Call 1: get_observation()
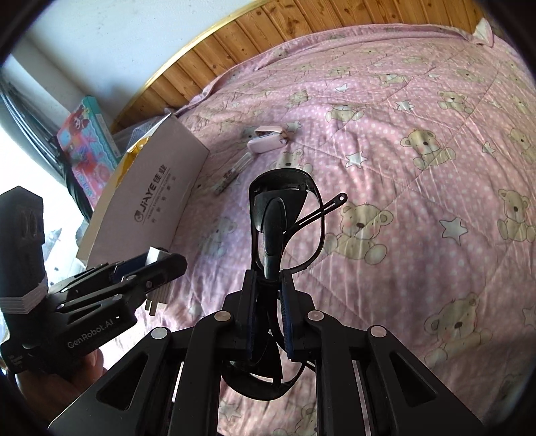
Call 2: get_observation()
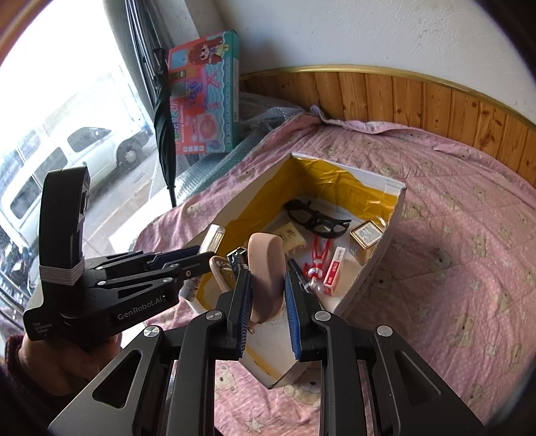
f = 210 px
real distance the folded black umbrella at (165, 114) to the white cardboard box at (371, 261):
29.0 inches
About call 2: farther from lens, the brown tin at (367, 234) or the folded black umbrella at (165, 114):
the folded black umbrella
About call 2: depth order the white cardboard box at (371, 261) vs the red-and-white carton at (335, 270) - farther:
the red-and-white carton
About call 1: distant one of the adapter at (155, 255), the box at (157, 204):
the box
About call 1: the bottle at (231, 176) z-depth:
12.0 inches
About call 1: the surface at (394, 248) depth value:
5.8 inches
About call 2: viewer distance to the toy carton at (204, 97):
24.8 inches
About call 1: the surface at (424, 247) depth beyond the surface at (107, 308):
2.2 inches
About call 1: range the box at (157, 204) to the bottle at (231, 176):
5.1 inches
